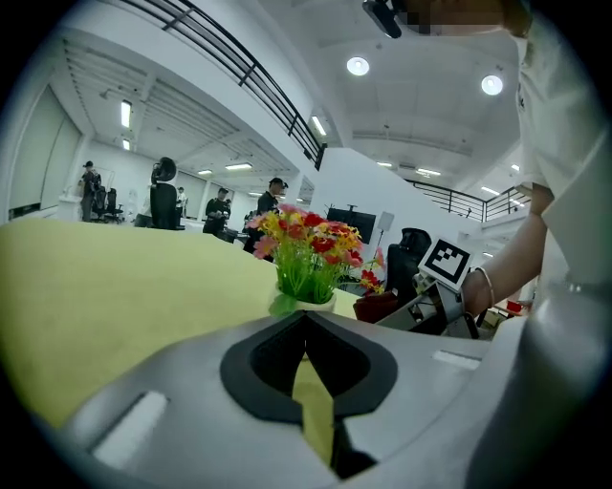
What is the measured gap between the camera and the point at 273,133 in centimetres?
227.6

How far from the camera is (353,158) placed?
380.0 cm

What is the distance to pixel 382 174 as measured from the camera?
3464mm

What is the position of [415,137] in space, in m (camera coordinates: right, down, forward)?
(4.561, -4.340, 4.326)

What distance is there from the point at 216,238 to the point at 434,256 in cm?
93.8

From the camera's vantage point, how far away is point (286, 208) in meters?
0.159

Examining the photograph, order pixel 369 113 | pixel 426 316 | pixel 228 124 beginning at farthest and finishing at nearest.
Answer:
pixel 369 113, pixel 228 124, pixel 426 316

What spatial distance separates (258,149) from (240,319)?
381.6 cm

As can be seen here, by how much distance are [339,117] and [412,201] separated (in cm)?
414.7

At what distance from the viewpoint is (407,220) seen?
3172mm

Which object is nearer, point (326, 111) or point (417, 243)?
point (417, 243)

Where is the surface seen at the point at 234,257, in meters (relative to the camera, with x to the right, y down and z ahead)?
(-0.284, 0.064, 0.547)

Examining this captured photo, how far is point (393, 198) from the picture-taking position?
3314 mm

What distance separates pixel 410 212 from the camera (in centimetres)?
315.8

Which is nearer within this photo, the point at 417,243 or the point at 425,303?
the point at 425,303

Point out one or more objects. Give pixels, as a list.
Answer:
- pot (313, 305)

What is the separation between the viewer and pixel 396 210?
3.274 metres

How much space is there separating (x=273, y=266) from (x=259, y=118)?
103.64 inches
